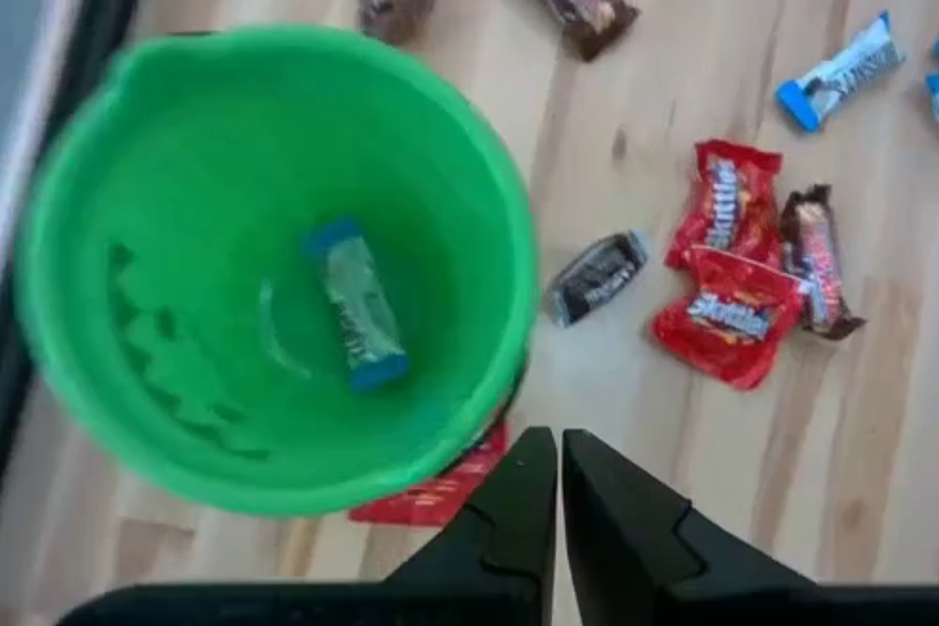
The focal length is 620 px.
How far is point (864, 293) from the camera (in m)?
0.383
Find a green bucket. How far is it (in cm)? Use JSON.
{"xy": [253, 133], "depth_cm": 25.3}
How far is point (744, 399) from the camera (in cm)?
36.9
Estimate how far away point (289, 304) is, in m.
0.325
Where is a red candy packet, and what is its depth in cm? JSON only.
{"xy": [729, 224], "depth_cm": 35.7}
